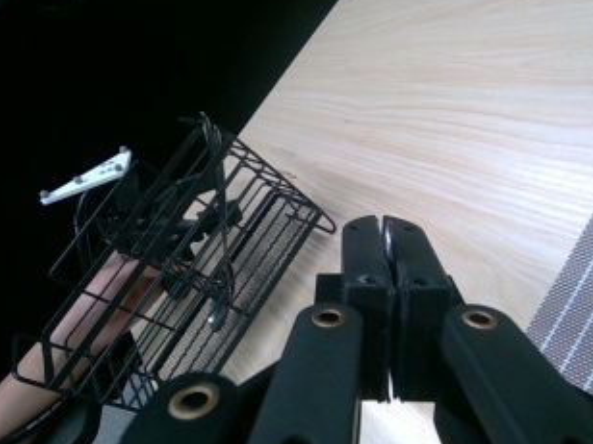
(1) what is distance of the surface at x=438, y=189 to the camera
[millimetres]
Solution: approximately 314 millimetres
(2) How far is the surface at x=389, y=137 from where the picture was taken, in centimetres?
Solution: approximately 38.7 centimetres
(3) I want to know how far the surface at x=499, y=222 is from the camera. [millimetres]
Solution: approximately 262 millimetres
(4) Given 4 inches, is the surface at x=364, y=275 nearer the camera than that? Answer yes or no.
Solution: yes
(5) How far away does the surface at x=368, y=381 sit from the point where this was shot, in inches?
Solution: approximately 3.2 inches
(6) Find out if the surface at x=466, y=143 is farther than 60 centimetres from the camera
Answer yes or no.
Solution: no
